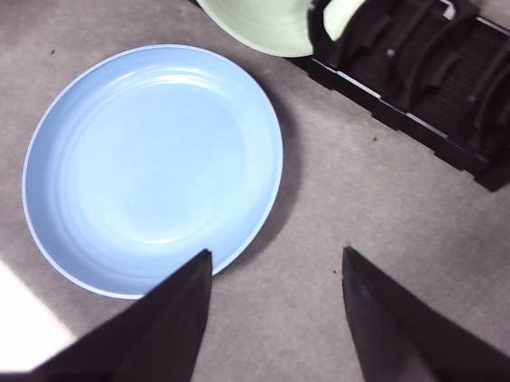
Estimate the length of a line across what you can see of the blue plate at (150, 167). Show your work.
Real size ≈ 19.5 cm
Opposite edges: (24, 208), (279, 128)
Size in pixels = √((279 − 24)² + (208 − 128)²) = 267 px
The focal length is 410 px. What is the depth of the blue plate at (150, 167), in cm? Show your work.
Distance from the camera = focal length × real size / size in pixels = 410 × 19.5 / 267 = 29.9 cm
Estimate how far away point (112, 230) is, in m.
0.309
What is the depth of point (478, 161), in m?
0.287
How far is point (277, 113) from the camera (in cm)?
33.7
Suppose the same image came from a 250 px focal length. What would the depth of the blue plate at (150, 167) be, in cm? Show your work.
Distance from the camera = focal length × real size / size in pixels = 250 × 19.5 / 267 = 18.3 cm
